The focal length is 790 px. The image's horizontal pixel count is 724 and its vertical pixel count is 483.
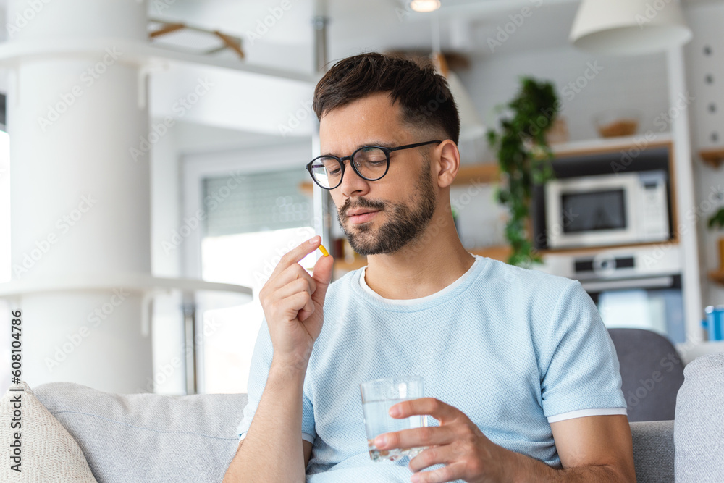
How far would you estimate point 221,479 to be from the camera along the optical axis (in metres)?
1.59

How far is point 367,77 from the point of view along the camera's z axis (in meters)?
1.60

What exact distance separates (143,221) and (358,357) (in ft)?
4.44

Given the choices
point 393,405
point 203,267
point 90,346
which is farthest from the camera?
point 203,267

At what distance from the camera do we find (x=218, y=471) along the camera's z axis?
1600 millimetres

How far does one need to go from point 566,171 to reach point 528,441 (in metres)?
3.69

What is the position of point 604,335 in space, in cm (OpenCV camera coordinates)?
(45, 17, 145)

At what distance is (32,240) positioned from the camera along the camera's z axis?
8.12 feet

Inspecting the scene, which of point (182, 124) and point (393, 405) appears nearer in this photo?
point (393, 405)

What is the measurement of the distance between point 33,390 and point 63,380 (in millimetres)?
811

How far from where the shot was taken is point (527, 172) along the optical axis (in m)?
4.78

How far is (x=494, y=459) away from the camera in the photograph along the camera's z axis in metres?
1.18

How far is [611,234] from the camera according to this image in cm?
464

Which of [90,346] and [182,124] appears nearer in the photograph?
[90,346]

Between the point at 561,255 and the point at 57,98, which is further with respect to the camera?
the point at 561,255

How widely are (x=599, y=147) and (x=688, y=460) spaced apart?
3.62 m

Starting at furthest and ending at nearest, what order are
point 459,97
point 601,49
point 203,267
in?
point 203,267 → point 459,97 → point 601,49

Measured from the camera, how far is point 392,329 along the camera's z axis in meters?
1.53

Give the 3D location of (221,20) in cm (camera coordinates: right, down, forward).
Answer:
(-55, -87, 310)

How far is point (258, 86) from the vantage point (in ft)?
9.38

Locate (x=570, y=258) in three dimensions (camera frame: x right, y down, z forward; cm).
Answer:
(124, 10, 471)

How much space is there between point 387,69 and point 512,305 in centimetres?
54

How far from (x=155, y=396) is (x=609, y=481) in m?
0.98
